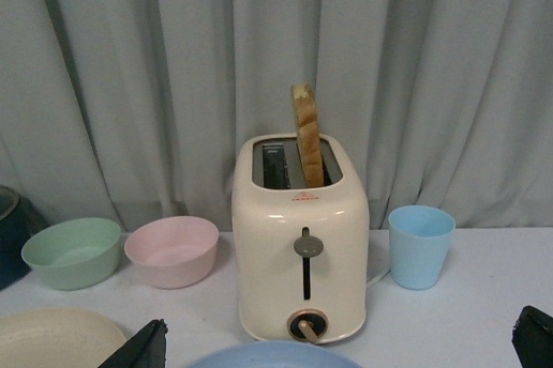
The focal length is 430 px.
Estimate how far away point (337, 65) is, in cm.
49.0
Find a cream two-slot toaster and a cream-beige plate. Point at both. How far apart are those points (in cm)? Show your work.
Cream two-slot toaster: at (301, 236), depth ~ 36.2 cm
Cream-beige plate: at (13, 366), depth ~ 42.8 cm
Gap across the image ~ 31.9 cm
Depth gap = 42.8 - 36.2 = 6.6 cm
Straight-line distance = sqrt(gap across the image**2 + depth gap**2) = sqrt(31.9**2 + 6.6**2) = 32.6 cm
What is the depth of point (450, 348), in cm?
44.4
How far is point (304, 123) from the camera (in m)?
0.412
